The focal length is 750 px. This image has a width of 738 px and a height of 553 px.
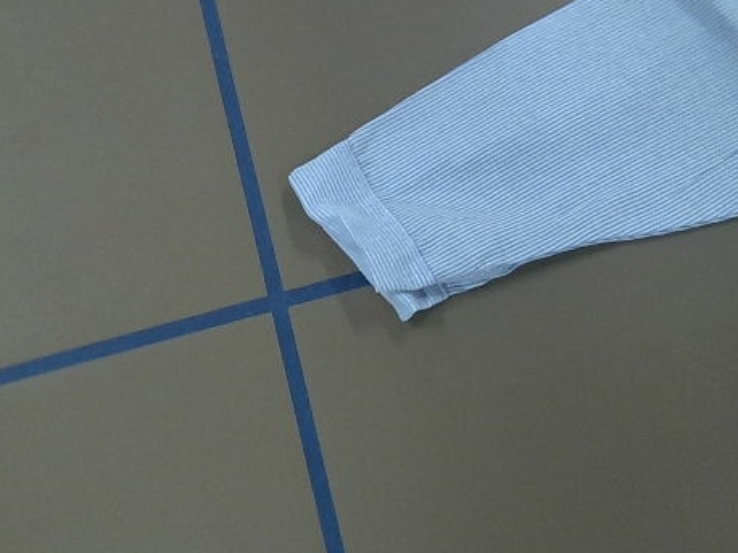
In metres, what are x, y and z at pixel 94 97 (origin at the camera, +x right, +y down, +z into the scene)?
(-0.177, -0.115, 0.476)

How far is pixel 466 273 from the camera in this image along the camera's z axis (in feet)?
1.43

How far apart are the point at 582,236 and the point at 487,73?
118 millimetres

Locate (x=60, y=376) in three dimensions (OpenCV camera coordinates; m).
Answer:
(-0.185, 0.060, 0.447)

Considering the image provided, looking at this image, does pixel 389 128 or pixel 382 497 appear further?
pixel 389 128

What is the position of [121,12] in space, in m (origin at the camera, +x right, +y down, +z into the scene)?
(-0.162, -0.174, 0.486)

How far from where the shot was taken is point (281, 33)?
47.9 centimetres

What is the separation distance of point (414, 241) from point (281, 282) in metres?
0.08

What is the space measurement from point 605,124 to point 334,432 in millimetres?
246

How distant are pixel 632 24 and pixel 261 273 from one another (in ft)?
0.91

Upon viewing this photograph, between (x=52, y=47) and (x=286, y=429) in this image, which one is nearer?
(x=286, y=429)

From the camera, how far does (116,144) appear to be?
470mm

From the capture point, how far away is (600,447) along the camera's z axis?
1.408ft

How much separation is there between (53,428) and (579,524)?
1.012 feet

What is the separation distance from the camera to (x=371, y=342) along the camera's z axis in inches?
17.47

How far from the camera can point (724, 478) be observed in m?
0.42

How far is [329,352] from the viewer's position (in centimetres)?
44.4

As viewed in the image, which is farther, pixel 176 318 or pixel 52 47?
pixel 52 47

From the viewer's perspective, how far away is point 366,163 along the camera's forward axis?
45.9 cm

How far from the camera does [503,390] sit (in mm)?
436

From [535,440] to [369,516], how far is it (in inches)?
4.08
